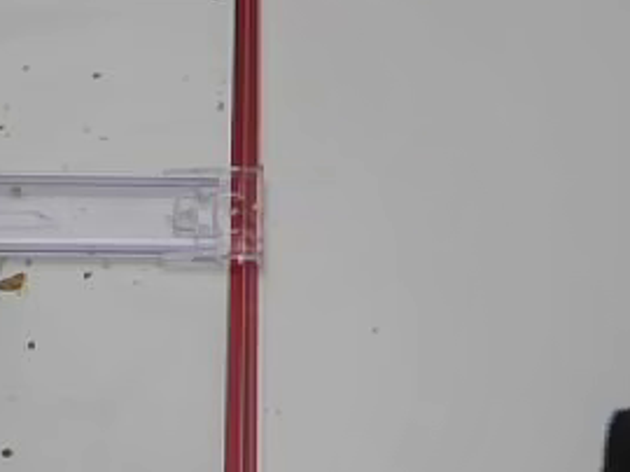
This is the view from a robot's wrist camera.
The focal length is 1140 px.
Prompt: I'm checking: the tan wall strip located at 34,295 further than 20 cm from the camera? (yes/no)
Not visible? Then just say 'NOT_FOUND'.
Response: NOT_FOUND

Prompt: the depth at the red strip located at 243,125? (in cm) Round it. Not visible? Then just say 'NOT_FOUND'.
Response: 41

